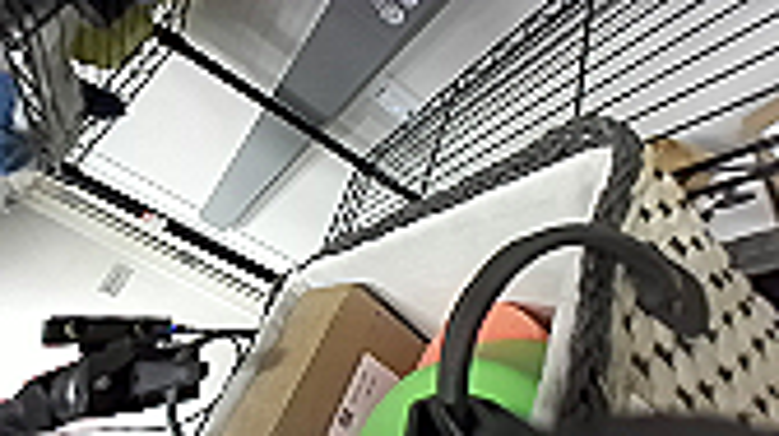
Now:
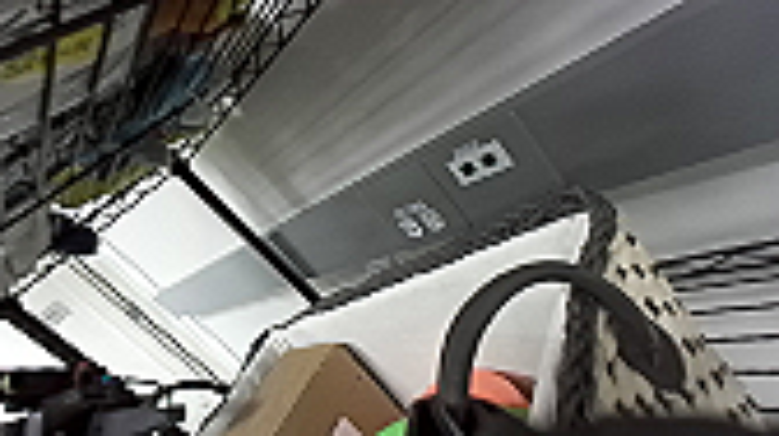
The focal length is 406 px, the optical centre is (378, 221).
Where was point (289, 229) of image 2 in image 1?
[291, 81]
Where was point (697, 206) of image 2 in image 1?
out of view
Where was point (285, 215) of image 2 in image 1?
[282, 69]
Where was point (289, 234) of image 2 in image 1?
[293, 85]
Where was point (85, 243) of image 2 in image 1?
[114, 105]
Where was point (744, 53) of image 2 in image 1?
out of view
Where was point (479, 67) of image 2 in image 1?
out of view
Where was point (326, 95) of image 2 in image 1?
out of view
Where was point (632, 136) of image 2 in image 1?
out of view
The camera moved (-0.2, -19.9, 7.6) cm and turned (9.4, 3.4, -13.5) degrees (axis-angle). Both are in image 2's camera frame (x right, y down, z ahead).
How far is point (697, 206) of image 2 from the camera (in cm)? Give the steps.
In image 1: out of view, so can't triangulate
Depth ≈ 39.5 cm
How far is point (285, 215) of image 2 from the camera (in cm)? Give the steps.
In image 1: (282, 69)
Lens distortion: small
Without the rotation = (282, 69) rotated by (-9.4, -3.4, 13.5) degrees = (291, 119)
Shift in y = 119 − 215 = -96 px
Pixels from centre = 119 − 221 = -102 px
Depth = (focal length × move down − pixels from centre × move ahead) / shift = (406 × (-19.9) − (-102) × 7.6) / (-96) = (-8079.4 − (-775.2)) / (-96) = -7304.2 / (-96) = 76.1 cm
